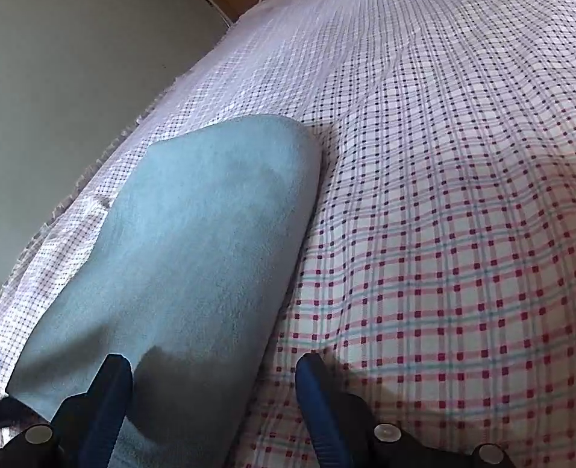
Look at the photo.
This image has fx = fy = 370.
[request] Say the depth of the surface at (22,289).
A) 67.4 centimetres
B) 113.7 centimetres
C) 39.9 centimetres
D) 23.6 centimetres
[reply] C
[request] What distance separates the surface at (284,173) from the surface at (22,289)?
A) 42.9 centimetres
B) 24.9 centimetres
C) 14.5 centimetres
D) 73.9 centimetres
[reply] A
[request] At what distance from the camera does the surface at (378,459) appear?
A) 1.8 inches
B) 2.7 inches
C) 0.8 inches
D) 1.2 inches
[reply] B
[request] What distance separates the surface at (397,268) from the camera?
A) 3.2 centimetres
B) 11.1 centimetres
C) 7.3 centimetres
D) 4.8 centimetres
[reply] B
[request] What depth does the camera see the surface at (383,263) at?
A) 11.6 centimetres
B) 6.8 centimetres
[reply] A
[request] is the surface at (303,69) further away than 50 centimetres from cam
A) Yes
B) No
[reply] B
